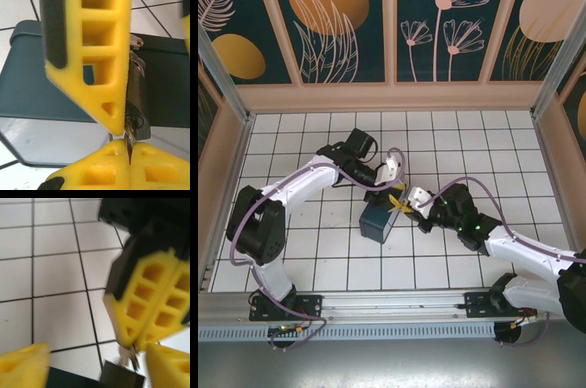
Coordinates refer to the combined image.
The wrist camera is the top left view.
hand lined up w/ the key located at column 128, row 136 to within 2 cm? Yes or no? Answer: yes
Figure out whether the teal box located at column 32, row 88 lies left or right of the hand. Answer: left
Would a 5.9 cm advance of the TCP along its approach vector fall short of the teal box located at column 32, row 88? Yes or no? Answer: no
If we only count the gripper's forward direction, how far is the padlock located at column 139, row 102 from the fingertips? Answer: 0.018 m
